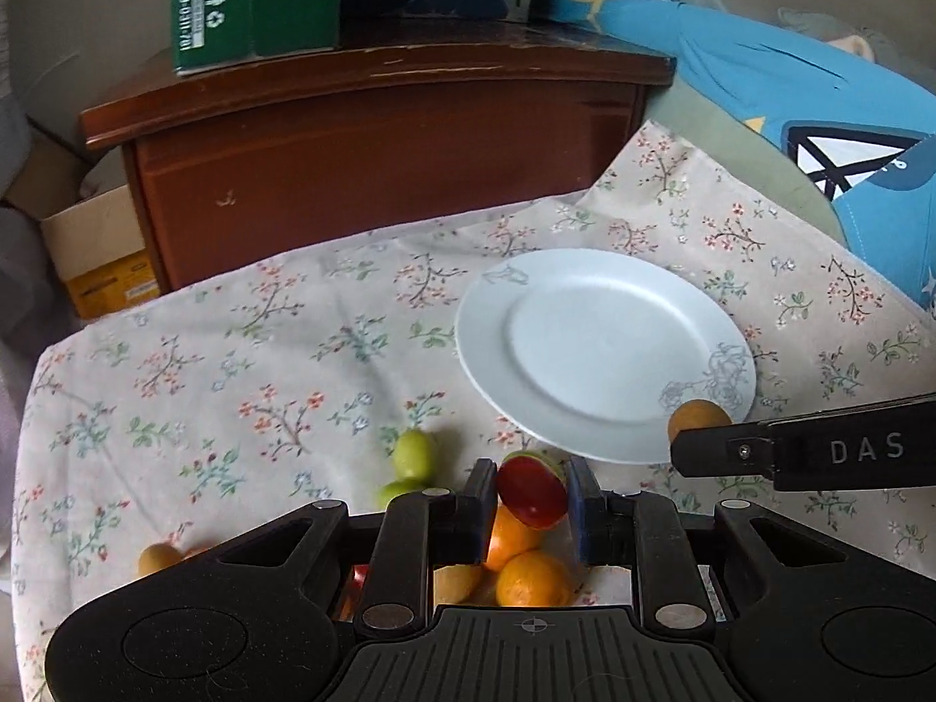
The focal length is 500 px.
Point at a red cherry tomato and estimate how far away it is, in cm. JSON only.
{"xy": [528, 487], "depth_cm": 14.0}
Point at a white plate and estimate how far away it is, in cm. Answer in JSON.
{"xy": [585, 345], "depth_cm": 33.4}
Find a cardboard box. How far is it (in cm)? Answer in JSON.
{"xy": [231, 3], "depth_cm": 20.9}
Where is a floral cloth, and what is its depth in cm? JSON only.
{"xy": [197, 414], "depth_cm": 25.1}
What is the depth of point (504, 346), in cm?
31.9
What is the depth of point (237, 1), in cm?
21.0
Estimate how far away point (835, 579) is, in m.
0.062
